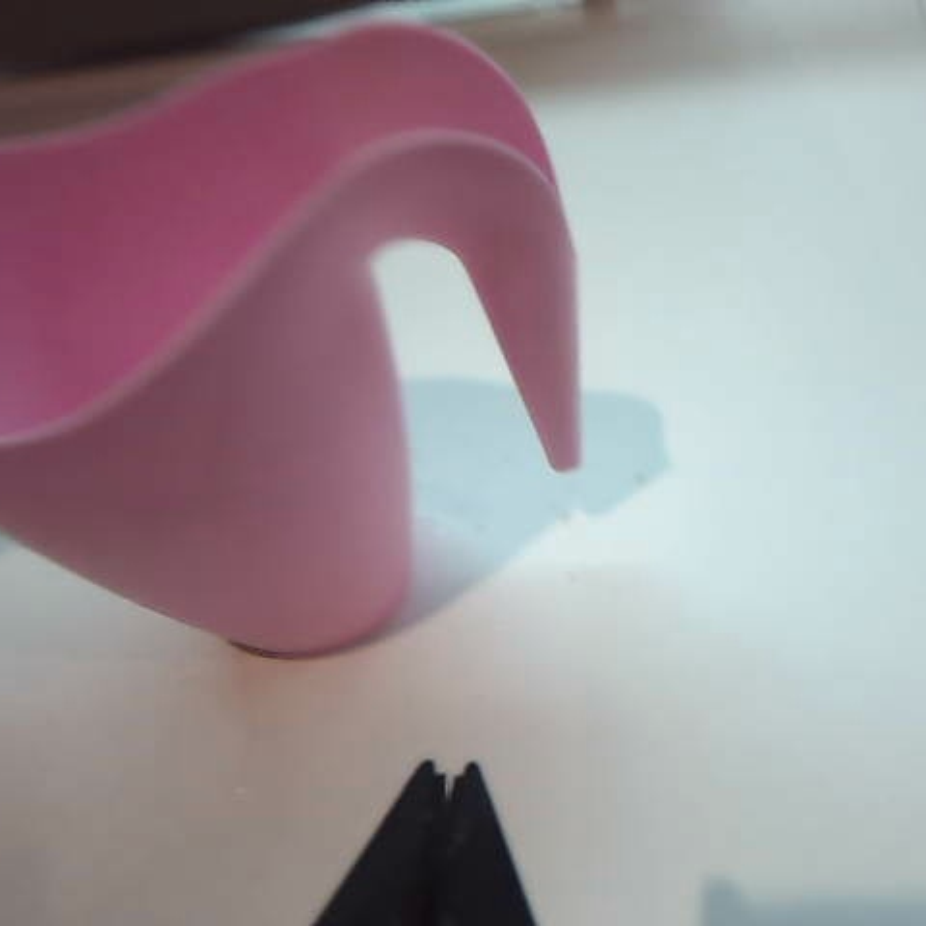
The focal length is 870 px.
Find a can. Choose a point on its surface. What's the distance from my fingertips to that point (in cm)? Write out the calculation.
Where the fingertips would meet: at (453, 801), depth ≈ 9.6 cm
Can: at (234, 386), depth ≈ 21.1 cm
Ahead = object depth − fingertip depth = 21.1 − 9.6 = 11.5 cm
Right of the fingertips ≈ -6.3 cm
Down from the fingertips ≈ -5.5 cm
Straight-line distance = √(ahead² + right² + down²) = √(11.5² + (-6.3)² + (-5.5)²) = 14.2 cm
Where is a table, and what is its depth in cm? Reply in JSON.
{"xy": [834, 577], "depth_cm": 34.9}
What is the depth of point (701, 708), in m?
0.329
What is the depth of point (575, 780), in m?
0.323
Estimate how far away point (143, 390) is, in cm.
19.7
